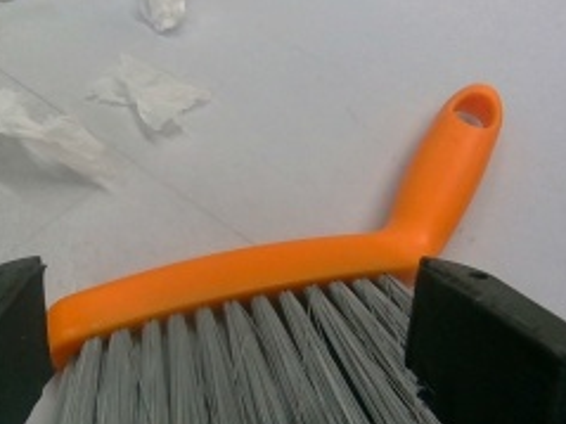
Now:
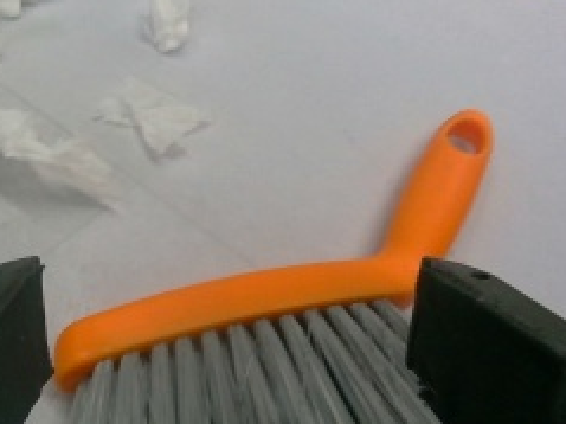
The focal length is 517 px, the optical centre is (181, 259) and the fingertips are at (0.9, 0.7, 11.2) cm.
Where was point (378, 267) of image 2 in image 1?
[383, 242]
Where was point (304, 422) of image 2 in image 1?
[304, 402]
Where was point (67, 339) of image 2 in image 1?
[54, 316]
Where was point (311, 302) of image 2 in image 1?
[311, 277]
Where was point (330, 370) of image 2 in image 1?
[331, 348]
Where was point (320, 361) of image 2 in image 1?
[321, 338]
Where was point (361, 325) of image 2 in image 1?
[363, 302]
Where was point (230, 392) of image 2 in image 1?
[226, 371]
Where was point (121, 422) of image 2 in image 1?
[110, 403]
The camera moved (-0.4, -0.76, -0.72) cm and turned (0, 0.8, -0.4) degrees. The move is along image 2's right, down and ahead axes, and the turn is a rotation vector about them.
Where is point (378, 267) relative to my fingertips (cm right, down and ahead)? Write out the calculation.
Match in image 1: (383, 242)
Lens distortion: small
Corrected for the turn = (383, 242) rotated by (0, -0.8, 0.4) degrees = (375, 243)
Parallax in y = 243 - 267 = -24 px
Pixels from centre = 243 - 259 = -16 px
Depth = (focal length * move down - pixels from centre * move ahead) / parallax = (517 * (-0.76) - (-16) * (-0.72)) / (-24) = (-392.92 - 11.52) / (-24) = -404.44 / (-24) = 16.9 cm
Right of the camera = (x - centre x) * depth / focal length = (378 - 181) * 16.9 / 517 = 6.4 cm
Down from the camera = (y - centre y) * depth / focal length = (267 - 259) * 16.9 / 517 = 0.3 cm
Offset = (right, down, depth) - fingertips = (6.4, 0.3, 16.9) - (0.9, 0.7, 11.2) = (5.5, -0.4, 5.7) cm
If I closed now, would that point be between the fingertips? no
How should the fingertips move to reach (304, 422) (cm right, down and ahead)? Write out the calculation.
Match in image 1: (304, 402)
Lens distortion: small
Corrected for the turn = (304, 402) rotated by (0, -0.8, 0.4) degrees = (295, 402)
Parallax in y = 402 - 422 = -20 px
Pixels from centre = 402 - 259 = 143 px
Depth = (focal length * move down - pixels from centre * move ahead) / parallax = (517 * (-0.76) - 143 * (-0.72)) / (-20) = (-392.92 - (-102.96)) / (-20) = -289.96 / (-20) = 14.5 cm
Right of the camera = (x - centre x) * depth / focal length = (304 - 181) * 14.5 / 517 = 3.4 cm
Down from the camera = (y - centre y) * depth / focal length = (422 - 259) * 14.5 / 517 = 4.6 cm
Offset = (right, down, depth) - fingertips = (3.4, 4.6, 14.5) - (0.9, 0.7, 11.2) = (2.5, 3.9, 3.3) cm
If I closed now, would that point be between the fingertips? no
